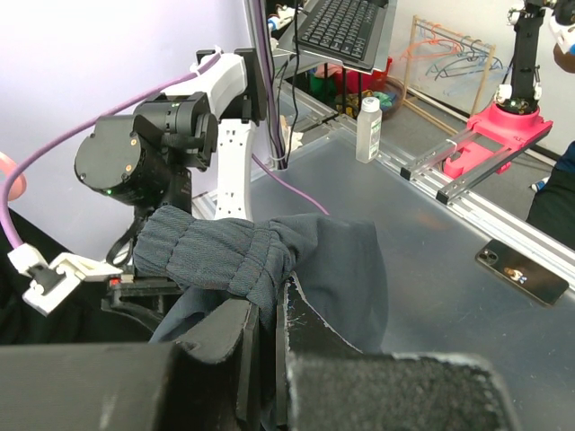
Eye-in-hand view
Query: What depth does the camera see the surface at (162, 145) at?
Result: The surface at (162, 145) sits about 326 mm away.
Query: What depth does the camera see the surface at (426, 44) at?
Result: The surface at (426, 44) sits about 2525 mm away.
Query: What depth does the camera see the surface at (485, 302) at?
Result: The surface at (485, 302) sits about 632 mm away.
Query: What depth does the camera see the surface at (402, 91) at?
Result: The surface at (402, 91) sits about 2870 mm away.
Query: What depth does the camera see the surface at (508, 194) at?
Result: The surface at (508, 194) sits about 2090 mm away.
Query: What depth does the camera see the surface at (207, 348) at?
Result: The surface at (207, 348) sits about 70 mm away.
